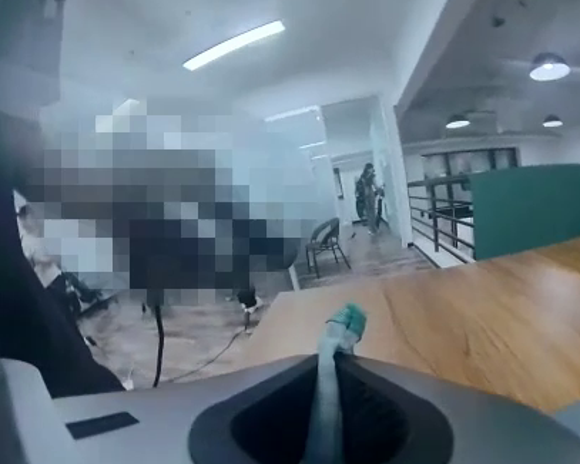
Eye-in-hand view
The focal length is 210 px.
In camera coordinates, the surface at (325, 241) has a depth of 8 feet.
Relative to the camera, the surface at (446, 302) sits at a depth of 1 foot.
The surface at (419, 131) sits 13 feet from the camera.
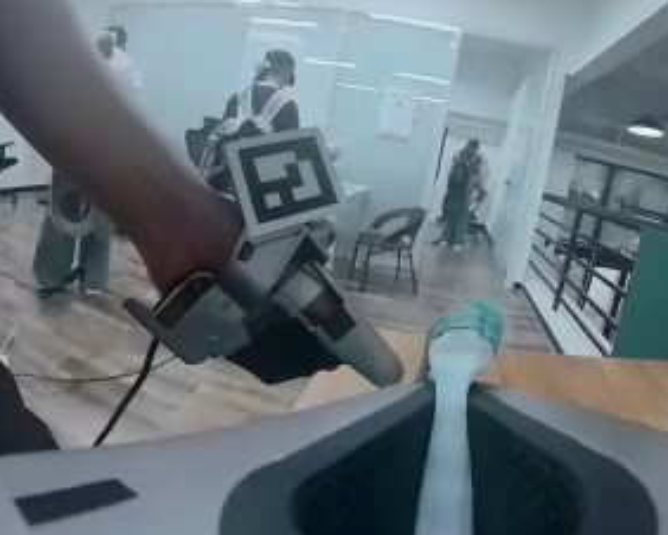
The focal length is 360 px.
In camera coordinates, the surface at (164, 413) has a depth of 4 feet.
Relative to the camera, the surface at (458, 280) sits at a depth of 10 feet.
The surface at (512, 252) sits 10 feet from the camera.
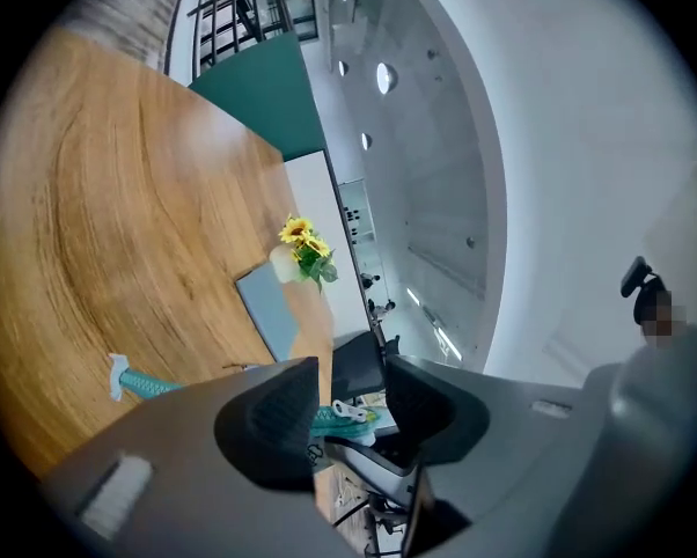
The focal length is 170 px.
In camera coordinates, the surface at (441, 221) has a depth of 12 feet.
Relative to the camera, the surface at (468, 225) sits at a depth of 9 feet.
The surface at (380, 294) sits 20 feet from the camera.
